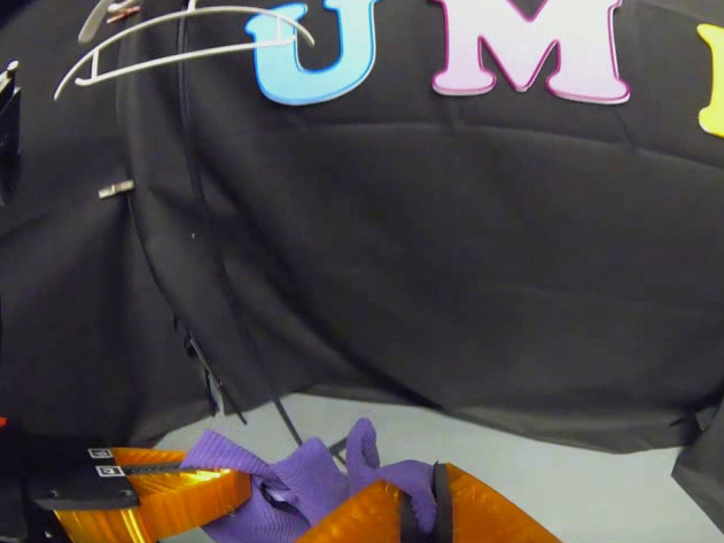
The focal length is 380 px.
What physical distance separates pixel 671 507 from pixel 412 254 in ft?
3.42

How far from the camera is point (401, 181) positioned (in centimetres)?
68.1

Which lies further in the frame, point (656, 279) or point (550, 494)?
point (550, 494)

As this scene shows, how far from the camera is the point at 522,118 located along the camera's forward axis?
1.752 ft

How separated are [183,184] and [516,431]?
1206 millimetres

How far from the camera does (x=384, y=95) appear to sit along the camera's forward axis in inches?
24.09

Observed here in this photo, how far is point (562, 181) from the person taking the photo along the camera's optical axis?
55.4cm

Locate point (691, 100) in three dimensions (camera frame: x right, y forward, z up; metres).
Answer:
(0.540, 0.376, 0.367)

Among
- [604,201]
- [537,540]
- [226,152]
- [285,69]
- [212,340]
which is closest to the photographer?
[537,540]

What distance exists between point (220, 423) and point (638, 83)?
1562mm

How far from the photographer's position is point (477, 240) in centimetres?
67.2

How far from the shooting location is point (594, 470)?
697 mm

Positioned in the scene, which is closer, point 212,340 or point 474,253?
point 474,253

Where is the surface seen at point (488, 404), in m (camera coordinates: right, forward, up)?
(0.325, 0.868, -0.398)

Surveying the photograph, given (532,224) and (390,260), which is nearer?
(532,224)

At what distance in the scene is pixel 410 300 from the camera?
80.0 cm

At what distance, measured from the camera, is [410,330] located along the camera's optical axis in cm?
84.0

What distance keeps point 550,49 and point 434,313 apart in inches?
25.61

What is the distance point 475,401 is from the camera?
878mm

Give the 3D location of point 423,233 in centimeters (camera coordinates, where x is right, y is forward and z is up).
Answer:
(12.0, 71.1, 8.5)

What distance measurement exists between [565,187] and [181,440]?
1484mm

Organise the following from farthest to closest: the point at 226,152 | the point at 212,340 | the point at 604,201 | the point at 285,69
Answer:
the point at 212,340 → the point at 226,152 → the point at 285,69 → the point at 604,201

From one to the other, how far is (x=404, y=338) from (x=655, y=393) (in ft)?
2.21
